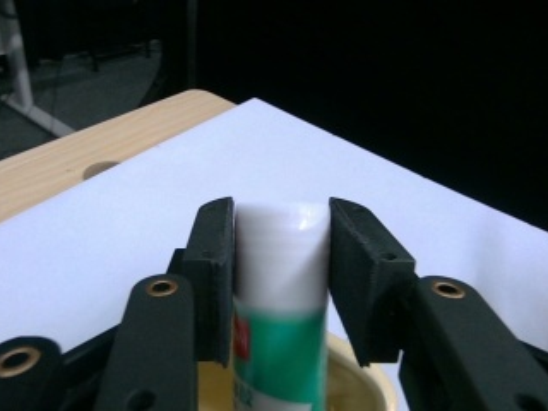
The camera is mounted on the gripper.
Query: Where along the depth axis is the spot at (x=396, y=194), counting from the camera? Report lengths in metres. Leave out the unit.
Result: 0.420
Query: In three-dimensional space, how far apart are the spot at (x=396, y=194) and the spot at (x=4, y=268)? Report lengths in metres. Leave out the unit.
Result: 0.369
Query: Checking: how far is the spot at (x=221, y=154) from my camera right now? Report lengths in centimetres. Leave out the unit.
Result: 39.8
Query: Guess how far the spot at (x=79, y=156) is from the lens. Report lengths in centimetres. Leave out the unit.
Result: 37.1
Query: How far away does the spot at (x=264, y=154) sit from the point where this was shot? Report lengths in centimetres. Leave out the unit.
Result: 41.8
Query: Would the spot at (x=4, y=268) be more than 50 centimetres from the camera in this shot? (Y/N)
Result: N
